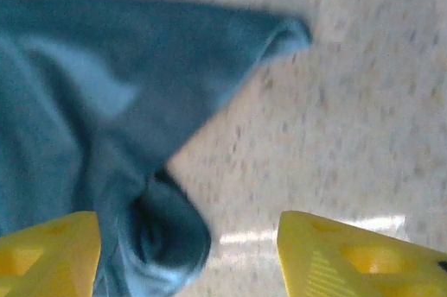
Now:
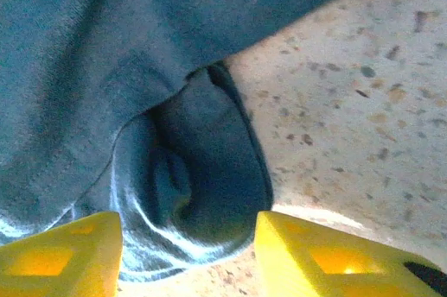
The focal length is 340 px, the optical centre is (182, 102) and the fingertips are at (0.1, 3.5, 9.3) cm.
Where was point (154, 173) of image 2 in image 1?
[141, 238]
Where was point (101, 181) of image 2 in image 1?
[116, 253]
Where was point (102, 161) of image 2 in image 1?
[115, 239]
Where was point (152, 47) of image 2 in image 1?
[123, 169]
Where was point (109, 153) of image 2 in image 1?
[117, 233]
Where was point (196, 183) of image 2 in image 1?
[165, 237]
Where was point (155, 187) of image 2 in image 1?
[141, 246]
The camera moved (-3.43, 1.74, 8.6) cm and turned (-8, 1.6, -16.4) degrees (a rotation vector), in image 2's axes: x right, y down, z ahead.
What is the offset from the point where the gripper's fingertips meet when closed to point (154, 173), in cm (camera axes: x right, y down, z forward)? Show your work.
Match in image 1: (141, 238)
Lens distortion: small
Without the rotation = (141, 238) rotated by (8, -1.6, 16.4) degrees = (104, 169)
Parallax in x = 104 - 154 = -50 px
Pixels from centre = 104 - 182 = -78 px
Depth = (focal length * move right - pixels from centre * move ahead) / parallax = (340 * (-3.43) - (-78) * 8.6) / (-50) = (-1166.2 - (-670.8)) / (-50) = -495.4 / (-50) = 9.9 cm
Right of the camera = (x - centre x) * depth / focal length = (154 - 182) * 9.9 / 340 = -0.8 cm
Down from the camera = (y - centre y) * depth / focal length = (173 - 102) * 9.9 / 340 = 2.1 cm
Offset = (right, down, depth) - fingertips = (-0.8, 2.1, 9.9) - (0.1, 3.5, 9.3) = (-0.9, -1.4, 0.6) cm
Between the fingers? maybe
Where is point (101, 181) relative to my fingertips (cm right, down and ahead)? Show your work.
Match in image 1: (116, 253)
Lens distortion: small, but the parallax is too slight for a reliable depth
Depth ~ 12.9 cm
Right of the camera = (x - centre x) * depth / focal length = (101 - 182) * 12.9 / 340 = -3.1 cm
Down from the camera = (y - centre y) * depth / focal length = (181 - 102) * 12.9 / 340 = 3.0 cm
Offset = (right, down, depth) - fingertips = (-3.1, 3.0, 12.9) - (0.1, 3.5, 9.3) = (-3.2, -0.5, 3.6) cm
Between the fingers? no
